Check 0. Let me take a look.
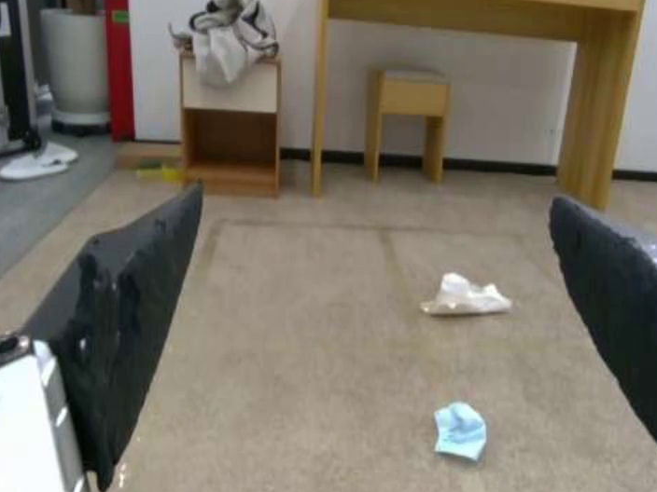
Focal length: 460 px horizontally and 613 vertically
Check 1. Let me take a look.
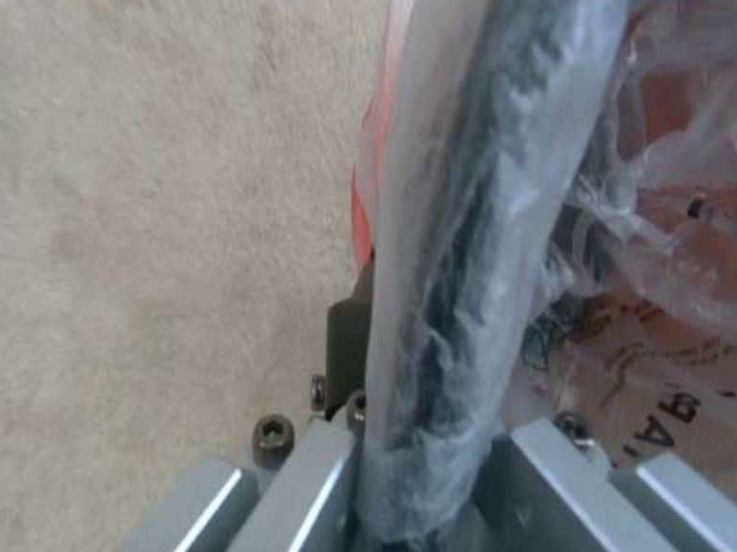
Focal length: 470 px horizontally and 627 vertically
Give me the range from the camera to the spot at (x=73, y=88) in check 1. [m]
Roughly 0.39 metres.
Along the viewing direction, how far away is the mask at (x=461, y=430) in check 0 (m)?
I'd say 0.92 metres.
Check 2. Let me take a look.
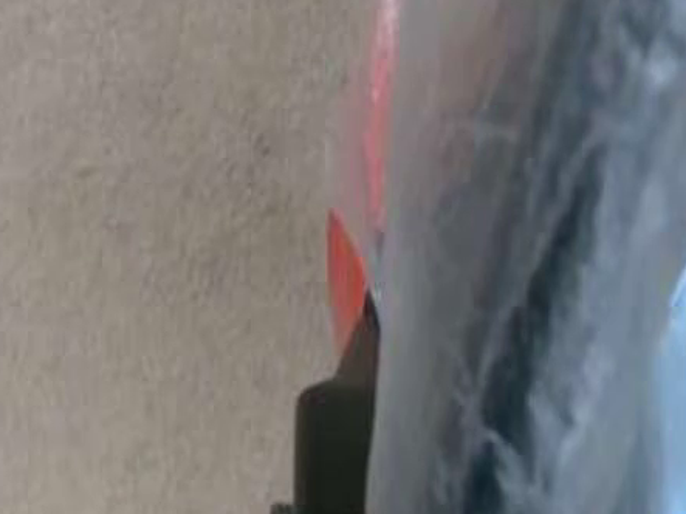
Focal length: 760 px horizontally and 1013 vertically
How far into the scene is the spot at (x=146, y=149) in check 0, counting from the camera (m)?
It's roughly 2.14 metres from the lens.
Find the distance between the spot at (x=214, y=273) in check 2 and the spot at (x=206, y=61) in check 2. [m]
My estimate is 0.09 metres.
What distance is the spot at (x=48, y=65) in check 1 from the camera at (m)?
0.39 metres.
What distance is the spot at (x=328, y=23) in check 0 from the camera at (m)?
Estimated at 2.24 metres.
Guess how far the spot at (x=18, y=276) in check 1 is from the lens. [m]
Somewhere near 0.39 metres.
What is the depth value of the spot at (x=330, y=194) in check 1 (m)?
Its depth is about 0.46 metres.
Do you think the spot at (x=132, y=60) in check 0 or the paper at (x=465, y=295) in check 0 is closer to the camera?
I'd say the paper at (x=465, y=295) in check 0.
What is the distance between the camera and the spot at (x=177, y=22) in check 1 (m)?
About 0.41 metres.
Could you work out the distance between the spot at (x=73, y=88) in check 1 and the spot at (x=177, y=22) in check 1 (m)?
Around 0.10 metres, point to point.
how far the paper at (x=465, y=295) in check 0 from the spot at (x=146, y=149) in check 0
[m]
Best guess: 1.58 metres.
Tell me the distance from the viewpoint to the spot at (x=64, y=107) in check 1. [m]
Depth: 0.39 metres.
